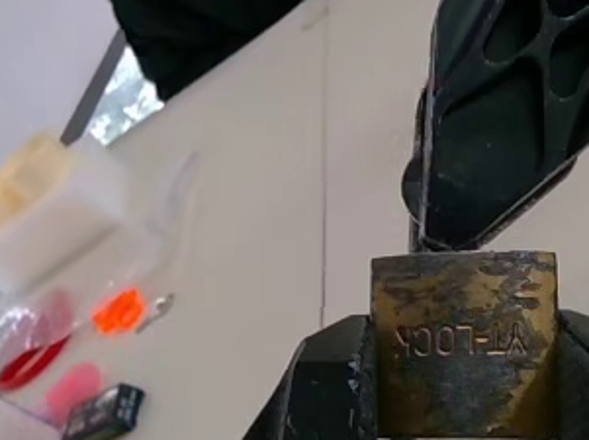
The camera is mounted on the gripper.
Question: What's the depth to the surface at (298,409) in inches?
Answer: 2.9 inches

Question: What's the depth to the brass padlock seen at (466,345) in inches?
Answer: 3.6 inches

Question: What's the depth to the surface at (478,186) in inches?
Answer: 4.1 inches

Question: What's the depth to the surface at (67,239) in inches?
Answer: 24.8 inches

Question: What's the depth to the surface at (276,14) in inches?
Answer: 31.5 inches

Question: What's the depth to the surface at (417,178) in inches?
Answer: 4.2 inches

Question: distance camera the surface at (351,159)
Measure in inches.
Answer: 18.0 inches

